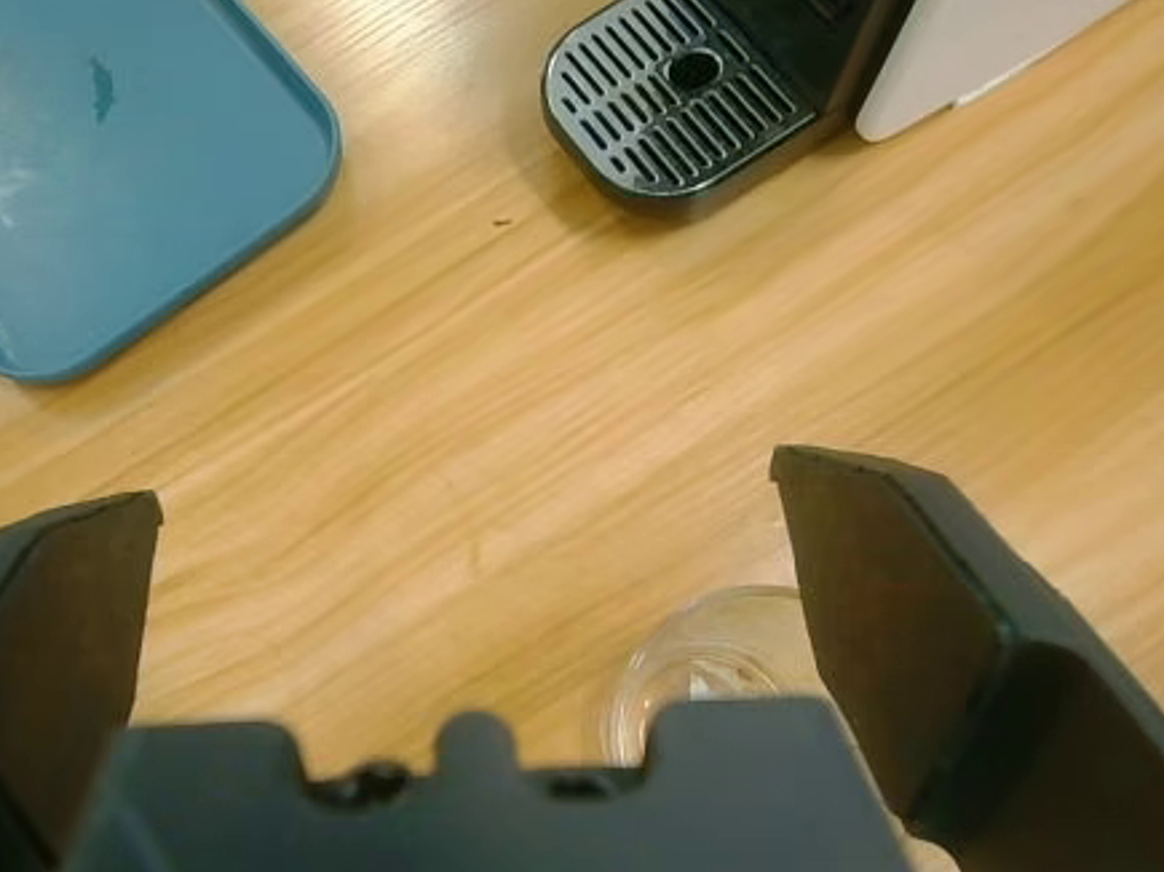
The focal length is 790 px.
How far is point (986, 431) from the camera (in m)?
0.276
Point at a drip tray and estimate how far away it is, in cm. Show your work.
Position in the image: (670, 102)
Opposite edges: (590, 167), (739, 33)
Size in pixels = √((739 − 590)² + (167 − 33)²) = 200 px
True size ≈ 7.5 cm
Depth = focal length × true size ÷ size in pixels = 790 × 7.5 ÷ 200 = 29.6 cm
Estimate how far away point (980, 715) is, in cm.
7.7
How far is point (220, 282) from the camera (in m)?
0.316
